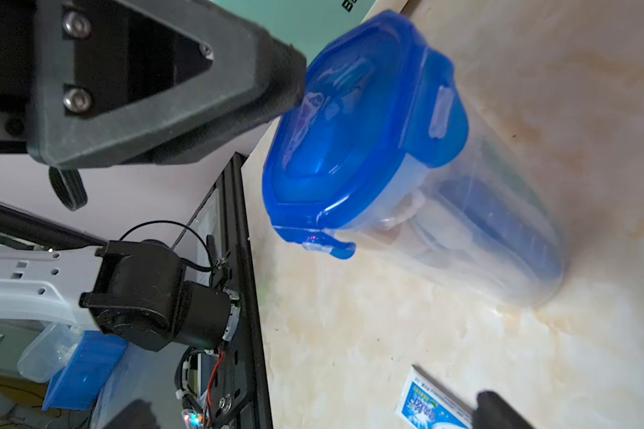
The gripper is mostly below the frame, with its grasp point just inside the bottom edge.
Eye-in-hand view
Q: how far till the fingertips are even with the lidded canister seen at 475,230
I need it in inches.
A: 2.7 in.
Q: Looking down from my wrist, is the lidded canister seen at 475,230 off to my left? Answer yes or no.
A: No.
